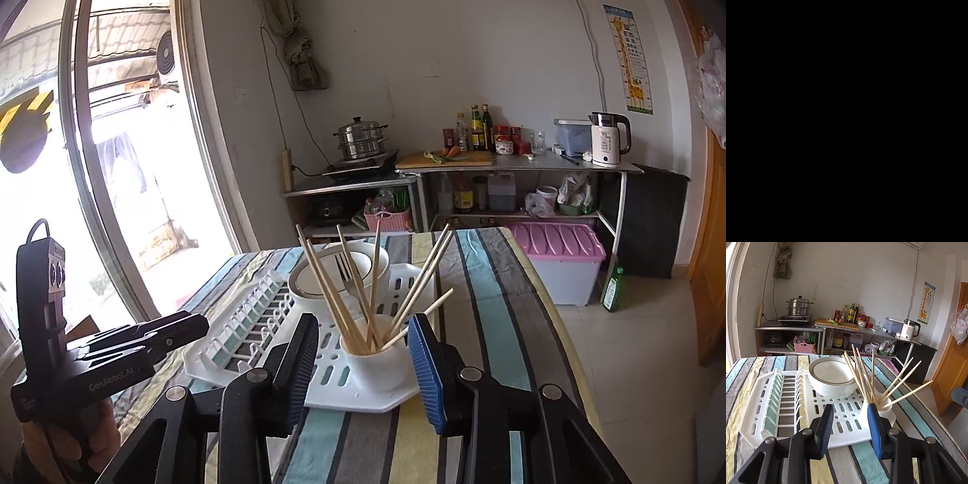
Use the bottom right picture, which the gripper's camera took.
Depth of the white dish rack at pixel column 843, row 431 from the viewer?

About 255mm

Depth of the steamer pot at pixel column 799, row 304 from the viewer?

About 1150mm

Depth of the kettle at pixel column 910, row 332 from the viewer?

About 1262mm

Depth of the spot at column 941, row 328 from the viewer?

About 1566mm

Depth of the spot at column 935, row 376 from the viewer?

About 1811mm

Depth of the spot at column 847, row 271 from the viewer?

About 1307mm

